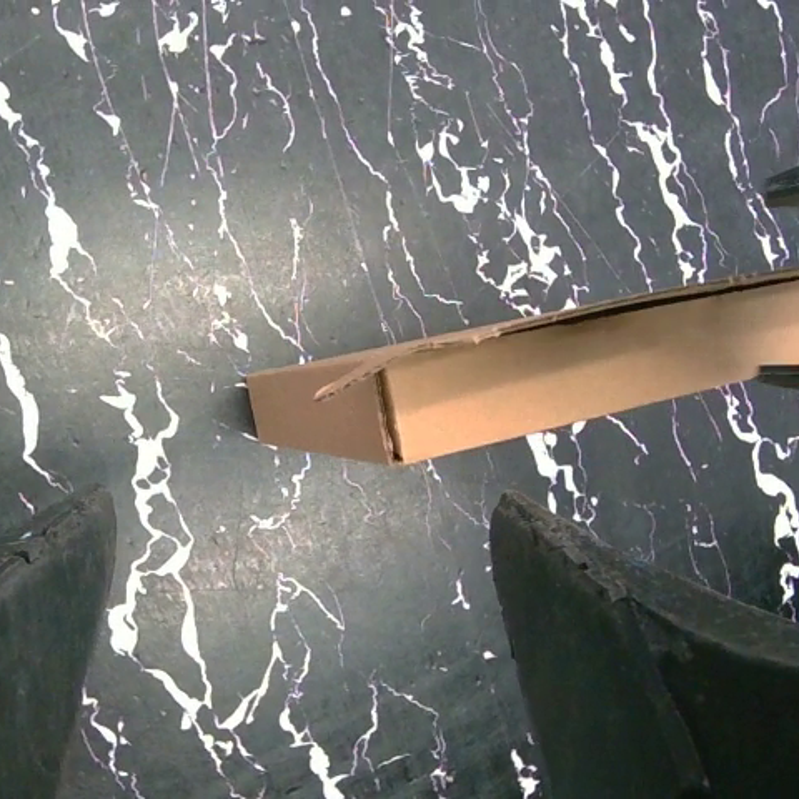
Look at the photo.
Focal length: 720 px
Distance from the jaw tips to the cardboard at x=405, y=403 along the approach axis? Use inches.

1.7 inches

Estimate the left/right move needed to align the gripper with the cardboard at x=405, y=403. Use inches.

1.1 inches right

